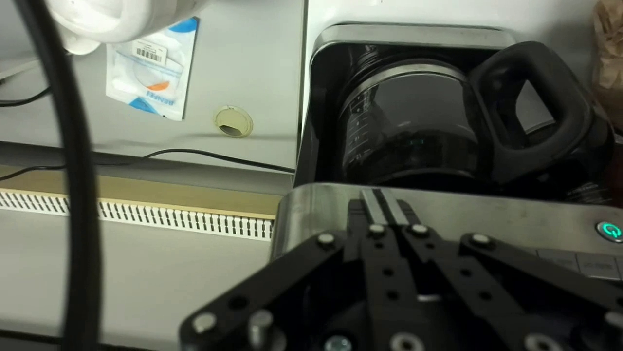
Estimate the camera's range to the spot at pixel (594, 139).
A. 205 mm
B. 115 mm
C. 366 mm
A
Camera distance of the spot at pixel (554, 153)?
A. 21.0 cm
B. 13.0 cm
A
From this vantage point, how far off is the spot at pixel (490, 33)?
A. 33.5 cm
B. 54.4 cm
A
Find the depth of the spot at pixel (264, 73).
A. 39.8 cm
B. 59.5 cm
B
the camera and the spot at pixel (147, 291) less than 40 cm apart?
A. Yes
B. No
B
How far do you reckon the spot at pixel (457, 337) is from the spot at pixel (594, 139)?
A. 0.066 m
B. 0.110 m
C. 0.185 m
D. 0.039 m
C
